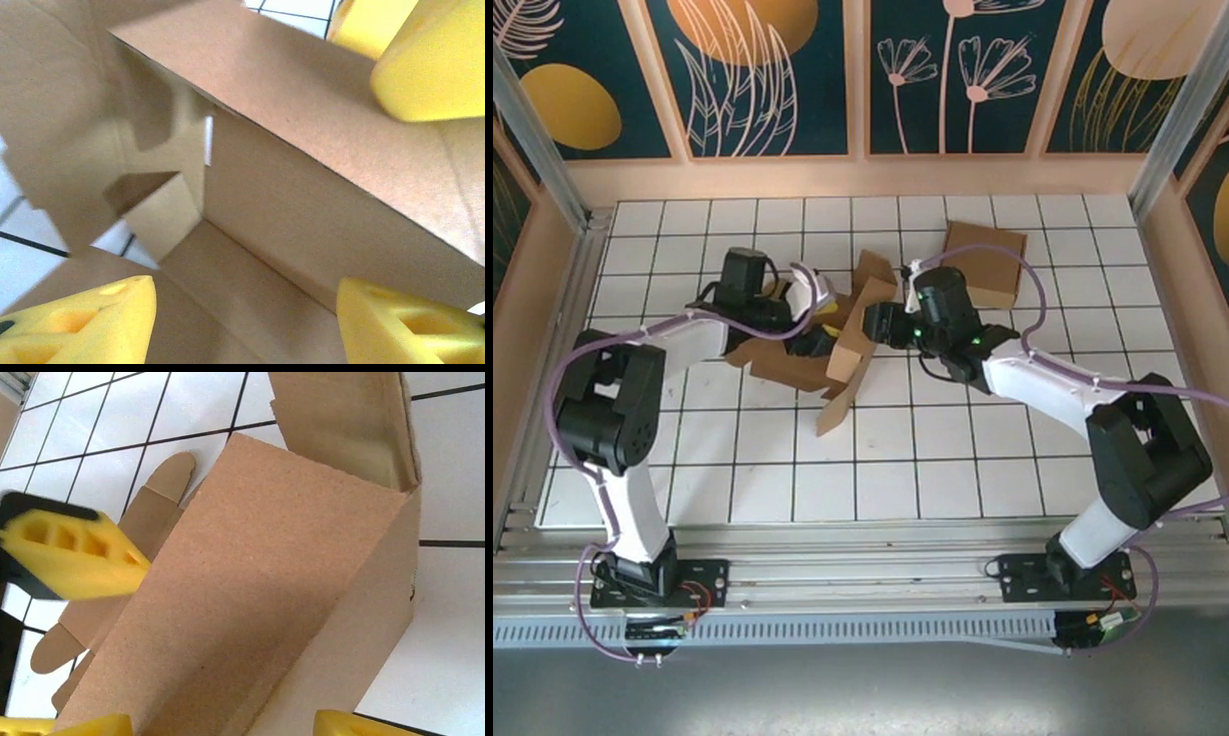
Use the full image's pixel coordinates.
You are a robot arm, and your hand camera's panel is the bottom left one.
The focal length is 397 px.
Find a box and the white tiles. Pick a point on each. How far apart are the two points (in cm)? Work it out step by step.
Box: pixel (295, 594), depth ≈ 8.5 cm
White tiles: pixel (463, 605), depth ≈ 19.9 cm
Offset in the image plane ≈ 10.9 cm
Depth offset = 19.9 − 8.5 = 11.4 cm
Distance = √(offset in the image plane² + depth offset²) = √(10.9² + 11.4²) = 15.8 cm
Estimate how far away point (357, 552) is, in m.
0.084
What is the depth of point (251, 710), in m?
0.084
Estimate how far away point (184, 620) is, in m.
0.097
